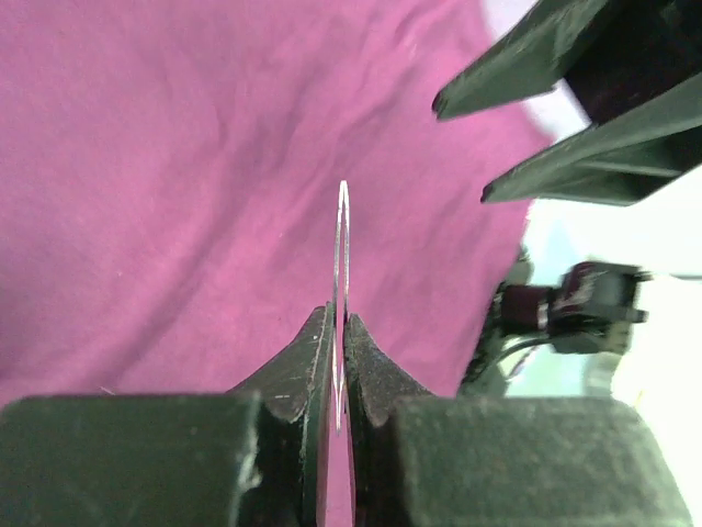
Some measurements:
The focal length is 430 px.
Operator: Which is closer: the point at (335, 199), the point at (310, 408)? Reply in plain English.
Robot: Pretty sure it's the point at (310, 408).
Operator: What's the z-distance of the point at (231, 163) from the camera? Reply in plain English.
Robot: 27.1 cm from the camera.
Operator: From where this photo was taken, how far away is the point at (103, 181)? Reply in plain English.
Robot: Maybe 22.0 cm.
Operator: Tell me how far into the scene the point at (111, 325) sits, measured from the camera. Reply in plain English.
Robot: Looks like 22.1 cm.
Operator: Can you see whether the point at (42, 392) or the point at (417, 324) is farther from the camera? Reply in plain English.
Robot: The point at (417, 324) is deeper.
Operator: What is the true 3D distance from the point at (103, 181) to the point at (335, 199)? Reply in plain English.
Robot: Close to 16.3 cm.
